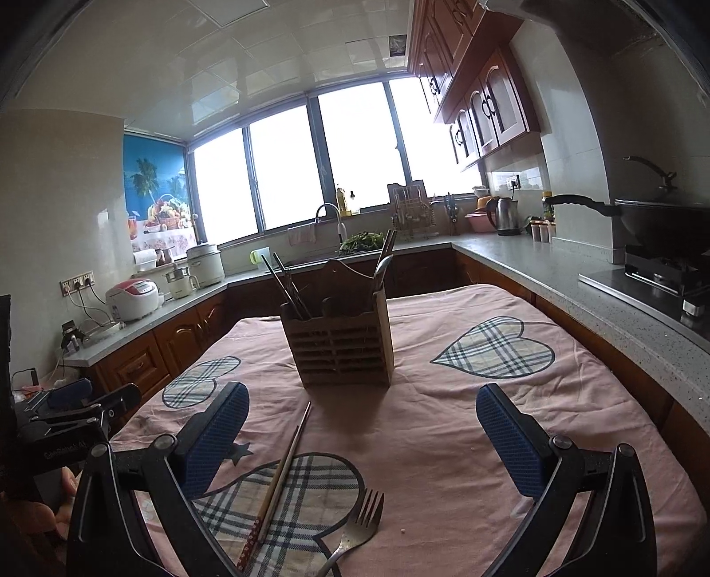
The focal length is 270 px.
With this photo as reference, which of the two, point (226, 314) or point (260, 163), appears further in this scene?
point (260, 163)

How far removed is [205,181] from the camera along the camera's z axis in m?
2.215

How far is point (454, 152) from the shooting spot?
176.5cm

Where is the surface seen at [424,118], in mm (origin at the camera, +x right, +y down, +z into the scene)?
(538, -1588, 1896)

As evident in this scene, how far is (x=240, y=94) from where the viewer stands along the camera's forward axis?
5.193 ft

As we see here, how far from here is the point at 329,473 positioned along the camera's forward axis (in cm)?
24.3

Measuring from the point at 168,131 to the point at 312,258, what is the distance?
1913 mm

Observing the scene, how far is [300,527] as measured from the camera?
181 millimetres

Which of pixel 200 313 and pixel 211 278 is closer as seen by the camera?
pixel 200 313

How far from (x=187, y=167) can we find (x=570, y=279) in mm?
3061

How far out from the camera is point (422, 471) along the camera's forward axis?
0.226 meters

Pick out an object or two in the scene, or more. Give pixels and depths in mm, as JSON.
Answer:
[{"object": "metal fork", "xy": [357, 528], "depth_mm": 175}]

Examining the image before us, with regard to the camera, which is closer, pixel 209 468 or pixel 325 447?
pixel 209 468

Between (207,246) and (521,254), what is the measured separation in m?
1.916

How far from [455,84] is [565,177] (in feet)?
2.828

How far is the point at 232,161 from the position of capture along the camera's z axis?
2.138m

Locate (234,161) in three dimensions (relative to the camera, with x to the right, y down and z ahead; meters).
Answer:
(-1.198, -1.353, 2.138)

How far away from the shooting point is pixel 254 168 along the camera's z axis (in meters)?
2.155
